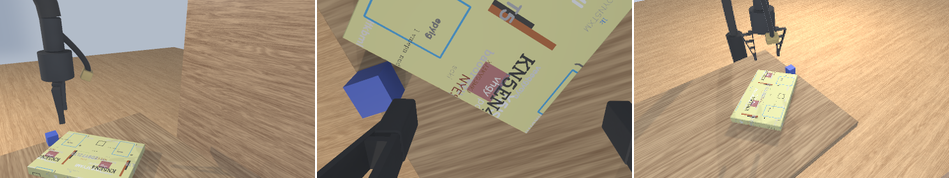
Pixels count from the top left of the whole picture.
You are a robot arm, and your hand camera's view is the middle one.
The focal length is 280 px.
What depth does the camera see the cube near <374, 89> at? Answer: 22.1 cm
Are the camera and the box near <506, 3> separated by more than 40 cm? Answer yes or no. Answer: No
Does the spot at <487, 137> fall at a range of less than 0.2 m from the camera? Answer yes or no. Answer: No
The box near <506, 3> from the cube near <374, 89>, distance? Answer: 12.0 cm
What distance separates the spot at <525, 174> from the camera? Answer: 30.2 cm
